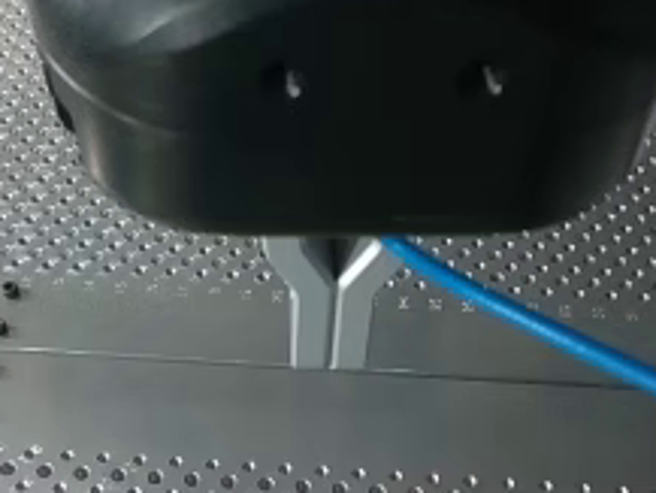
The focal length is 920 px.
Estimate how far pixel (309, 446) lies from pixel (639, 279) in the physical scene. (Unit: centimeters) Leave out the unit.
24.9
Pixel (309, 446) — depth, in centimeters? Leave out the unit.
50.2
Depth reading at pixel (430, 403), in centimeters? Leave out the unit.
52.9
